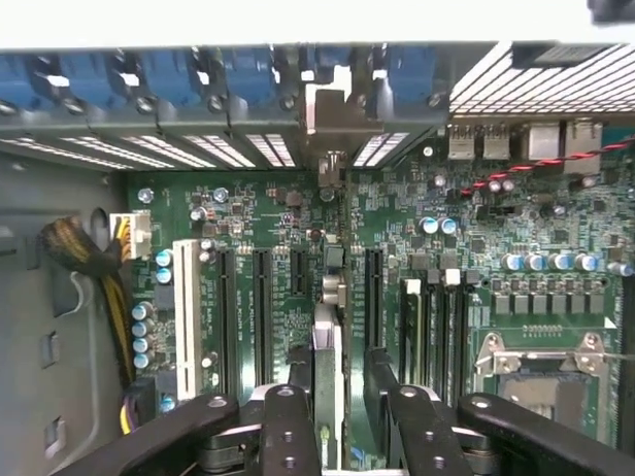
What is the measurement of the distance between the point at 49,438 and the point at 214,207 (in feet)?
0.43

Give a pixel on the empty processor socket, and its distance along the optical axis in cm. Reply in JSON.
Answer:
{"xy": [539, 366], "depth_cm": 22.6}

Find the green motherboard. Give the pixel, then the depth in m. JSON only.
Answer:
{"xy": [472, 246], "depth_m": 0.224}

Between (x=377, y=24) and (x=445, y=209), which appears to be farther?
(x=445, y=209)

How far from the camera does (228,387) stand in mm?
229

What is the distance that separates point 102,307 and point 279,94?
16.1cm

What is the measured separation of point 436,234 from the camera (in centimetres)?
22.5

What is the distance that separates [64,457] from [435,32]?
22.0 centimetres

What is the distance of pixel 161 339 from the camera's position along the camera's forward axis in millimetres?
228

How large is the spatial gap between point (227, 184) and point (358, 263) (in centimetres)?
8.5

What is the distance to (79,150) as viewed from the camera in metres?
0.15

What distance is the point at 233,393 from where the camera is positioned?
22.9cm

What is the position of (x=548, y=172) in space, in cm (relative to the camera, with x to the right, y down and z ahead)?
(12.2, -3.5, 21.4)

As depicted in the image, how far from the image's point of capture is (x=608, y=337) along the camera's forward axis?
226 mm

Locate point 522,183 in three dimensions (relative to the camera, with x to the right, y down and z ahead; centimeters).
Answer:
(11.2, -3.0, 22.2)

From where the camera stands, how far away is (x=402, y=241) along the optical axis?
0.738 feet

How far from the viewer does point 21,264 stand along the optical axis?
0.15m

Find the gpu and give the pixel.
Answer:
(328, 370)

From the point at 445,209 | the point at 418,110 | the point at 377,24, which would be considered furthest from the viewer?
the point at 445,209

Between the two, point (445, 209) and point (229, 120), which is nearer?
point (229, 120)
